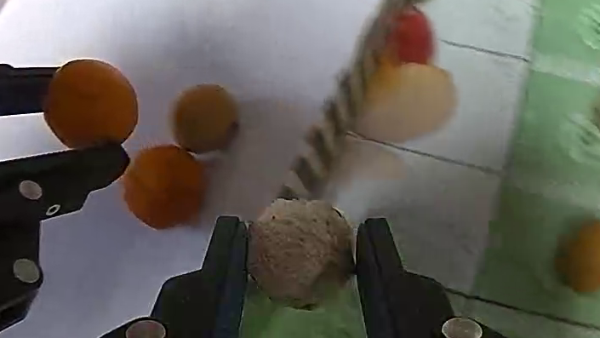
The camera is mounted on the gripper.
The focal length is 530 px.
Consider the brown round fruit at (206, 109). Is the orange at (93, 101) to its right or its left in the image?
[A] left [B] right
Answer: A
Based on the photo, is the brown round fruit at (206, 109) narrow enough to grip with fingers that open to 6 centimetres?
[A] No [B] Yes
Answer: B
